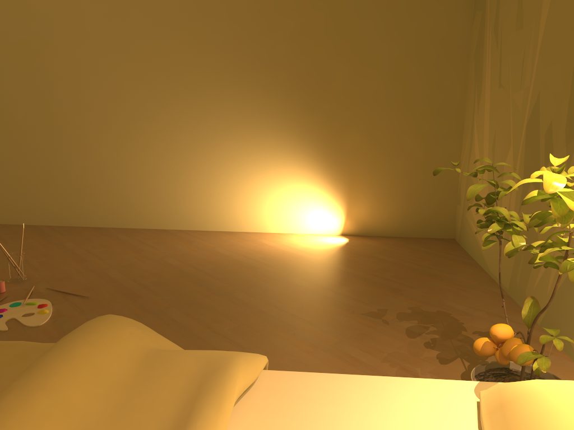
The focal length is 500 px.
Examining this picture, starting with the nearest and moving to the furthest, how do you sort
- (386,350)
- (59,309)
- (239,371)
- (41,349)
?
(239,371) → (41,349) → (386,350) → (59,309)

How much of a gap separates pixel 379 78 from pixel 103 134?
2.19 m

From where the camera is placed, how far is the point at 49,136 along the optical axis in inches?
157

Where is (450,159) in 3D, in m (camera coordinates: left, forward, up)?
(-1.25, 3.78, 0.42)

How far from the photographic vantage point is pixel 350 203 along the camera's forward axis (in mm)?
3912

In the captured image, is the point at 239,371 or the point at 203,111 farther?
the point at 203,111

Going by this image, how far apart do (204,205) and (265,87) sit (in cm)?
105

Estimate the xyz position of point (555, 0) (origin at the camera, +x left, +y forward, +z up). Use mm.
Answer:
(-1223, 2263, 978)

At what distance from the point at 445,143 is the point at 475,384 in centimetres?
291

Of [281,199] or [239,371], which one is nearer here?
[239,371]

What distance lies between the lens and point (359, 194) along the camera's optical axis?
153 inches

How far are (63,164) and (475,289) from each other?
324cm

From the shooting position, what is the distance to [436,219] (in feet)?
12.7

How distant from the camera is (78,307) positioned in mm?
2476

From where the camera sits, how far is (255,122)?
384 cm

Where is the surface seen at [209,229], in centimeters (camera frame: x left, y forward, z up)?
(63, 405, -12)

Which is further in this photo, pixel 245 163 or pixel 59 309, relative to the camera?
pixel 245 163

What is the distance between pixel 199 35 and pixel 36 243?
6.39 ft

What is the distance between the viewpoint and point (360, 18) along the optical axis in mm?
3625

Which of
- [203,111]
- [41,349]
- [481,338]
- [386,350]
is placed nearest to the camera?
[41,349]

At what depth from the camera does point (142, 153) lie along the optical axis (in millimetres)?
3962

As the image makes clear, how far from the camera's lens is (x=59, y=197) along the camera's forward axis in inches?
161

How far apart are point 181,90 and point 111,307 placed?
196 centimetres
